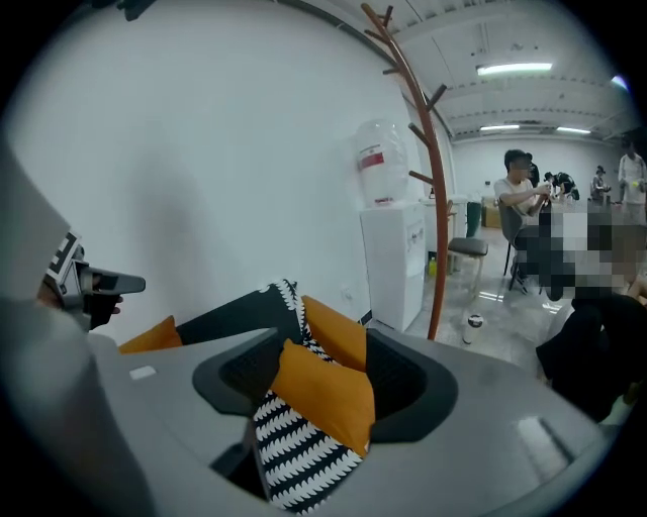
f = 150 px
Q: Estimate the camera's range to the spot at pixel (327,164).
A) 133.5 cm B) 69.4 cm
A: B
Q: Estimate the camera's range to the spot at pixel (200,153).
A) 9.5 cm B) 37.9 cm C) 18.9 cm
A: B
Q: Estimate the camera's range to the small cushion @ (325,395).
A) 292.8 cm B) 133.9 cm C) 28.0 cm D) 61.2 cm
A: C
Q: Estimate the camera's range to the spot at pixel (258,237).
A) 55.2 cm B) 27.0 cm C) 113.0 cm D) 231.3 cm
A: A
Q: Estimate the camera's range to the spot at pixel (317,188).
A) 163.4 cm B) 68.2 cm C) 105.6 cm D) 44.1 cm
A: B
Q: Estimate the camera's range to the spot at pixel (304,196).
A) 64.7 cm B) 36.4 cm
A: A
